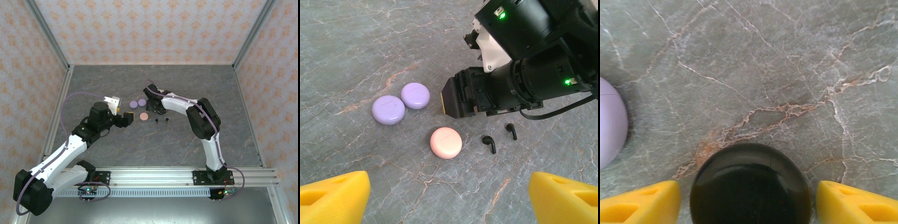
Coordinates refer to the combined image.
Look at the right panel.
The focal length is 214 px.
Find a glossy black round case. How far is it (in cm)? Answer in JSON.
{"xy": [751, 194], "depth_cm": 7.8}
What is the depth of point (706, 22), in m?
0.099
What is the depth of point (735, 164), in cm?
8.1
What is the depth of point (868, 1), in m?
0.089
